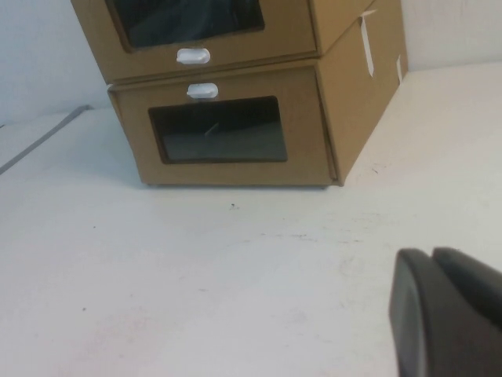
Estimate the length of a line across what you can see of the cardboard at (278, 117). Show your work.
Actual size ≈ 40.9 cm
Edge pixels: (137, 164), (399, 79)
Size in pixels = √((399 - 137)² + (164 - 79)²) = 275 px
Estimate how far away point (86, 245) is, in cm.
56.5
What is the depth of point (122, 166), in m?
0.764
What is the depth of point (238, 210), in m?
0.539
